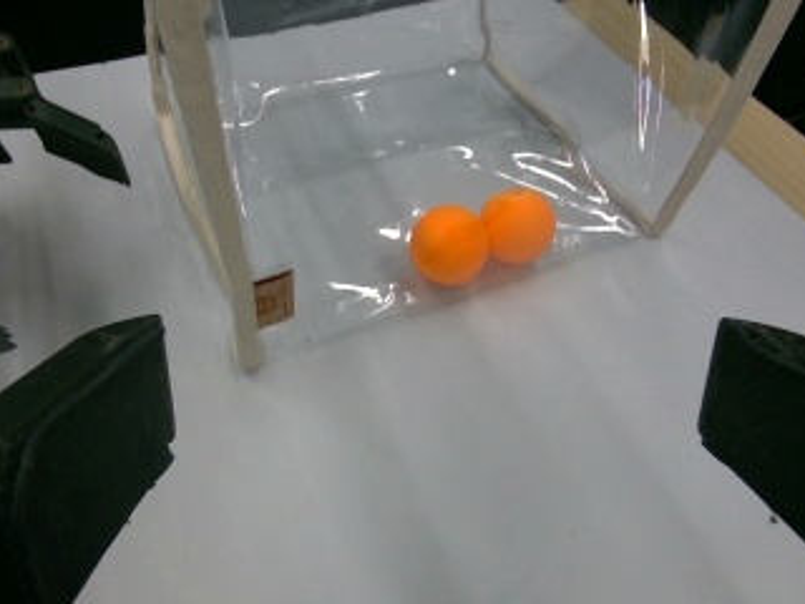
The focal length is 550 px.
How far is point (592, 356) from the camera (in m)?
0.273
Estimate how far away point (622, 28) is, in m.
0.455
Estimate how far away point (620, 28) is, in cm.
45.4
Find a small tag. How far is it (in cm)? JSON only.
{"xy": [272, 290], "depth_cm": 22.0}
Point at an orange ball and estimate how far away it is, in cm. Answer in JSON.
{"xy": [446, 242], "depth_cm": 26.6}
